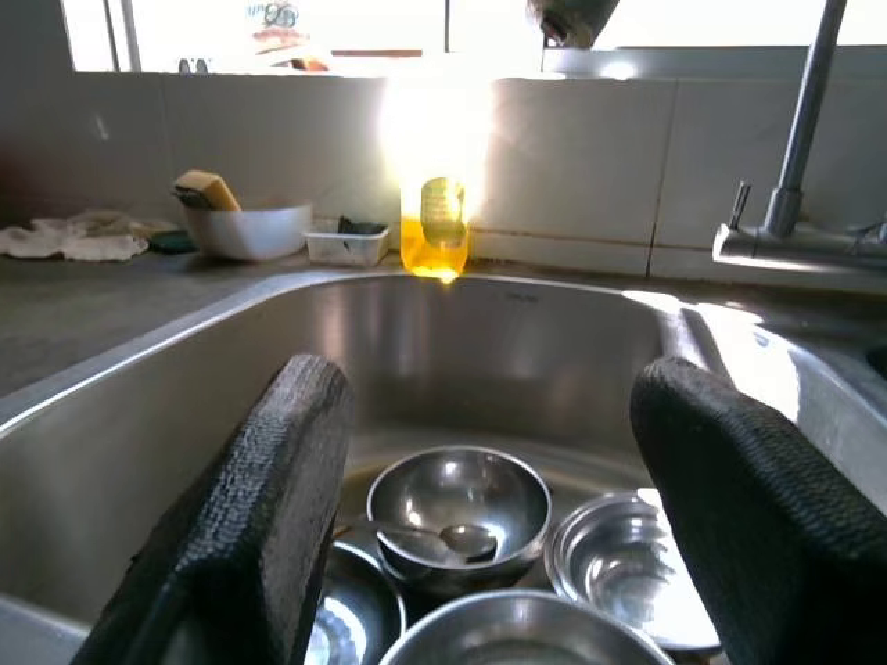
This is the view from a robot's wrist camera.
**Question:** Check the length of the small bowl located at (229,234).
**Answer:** 116 mm

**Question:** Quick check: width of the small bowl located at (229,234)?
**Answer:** 52 mm

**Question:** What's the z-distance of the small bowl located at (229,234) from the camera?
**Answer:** 565 mm

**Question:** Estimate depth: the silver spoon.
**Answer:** 462 mm

